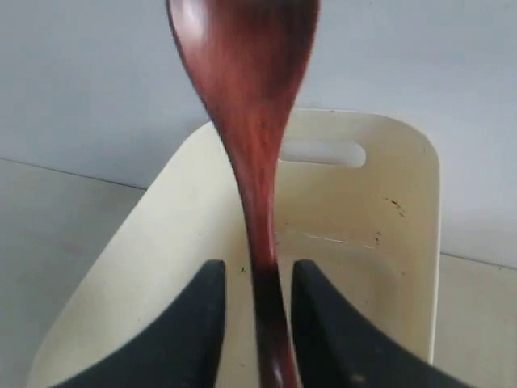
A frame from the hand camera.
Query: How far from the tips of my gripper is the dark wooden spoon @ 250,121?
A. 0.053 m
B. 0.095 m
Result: A. 0.053 m
